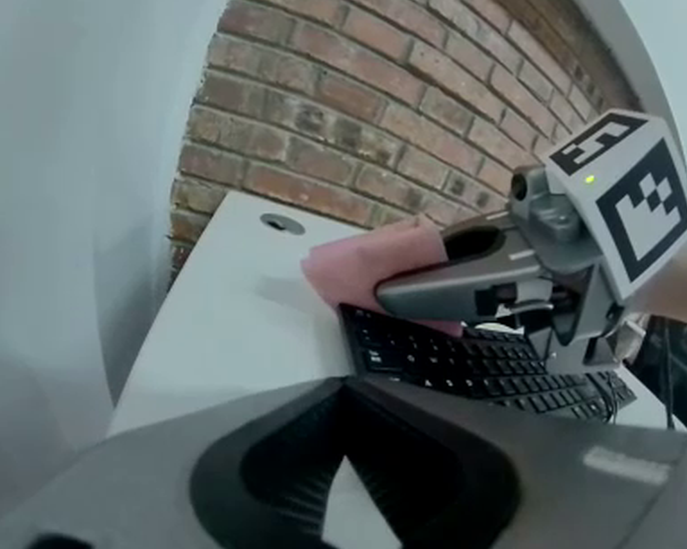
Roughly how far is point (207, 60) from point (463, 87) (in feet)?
1.47

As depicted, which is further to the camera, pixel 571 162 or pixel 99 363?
pixel 99 363

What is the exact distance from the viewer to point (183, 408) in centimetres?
11.6

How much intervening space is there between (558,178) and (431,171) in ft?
1.28

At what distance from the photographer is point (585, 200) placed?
106 mm

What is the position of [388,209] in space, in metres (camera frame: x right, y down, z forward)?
(0.087, -0.125, 0.506)

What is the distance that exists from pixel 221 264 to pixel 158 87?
248mm

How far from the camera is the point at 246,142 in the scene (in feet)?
1.27

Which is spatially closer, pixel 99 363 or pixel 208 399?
pixel 208 399

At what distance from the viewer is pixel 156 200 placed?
370 mm

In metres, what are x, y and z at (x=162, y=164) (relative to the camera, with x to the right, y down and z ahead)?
(-0.277, -0.164, 0.344)

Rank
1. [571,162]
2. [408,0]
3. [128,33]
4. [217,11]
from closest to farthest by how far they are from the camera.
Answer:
[571,162] → [128,33] → [217,11] → [408,0]

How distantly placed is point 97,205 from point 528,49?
78.7cm

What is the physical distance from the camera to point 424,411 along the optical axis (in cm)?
7.6

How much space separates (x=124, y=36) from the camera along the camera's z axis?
0.15m

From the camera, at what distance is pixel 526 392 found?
18.9 cm

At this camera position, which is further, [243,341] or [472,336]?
[472,336]

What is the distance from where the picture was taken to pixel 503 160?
51.1 cm

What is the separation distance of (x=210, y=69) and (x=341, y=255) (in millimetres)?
381

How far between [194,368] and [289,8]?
18.91 inches

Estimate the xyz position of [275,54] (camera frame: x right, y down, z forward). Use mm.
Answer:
(-103, -332, 327)

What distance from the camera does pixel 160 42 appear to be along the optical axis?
0.20 metres

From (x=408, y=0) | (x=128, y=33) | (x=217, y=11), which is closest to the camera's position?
(x=128, y=33)
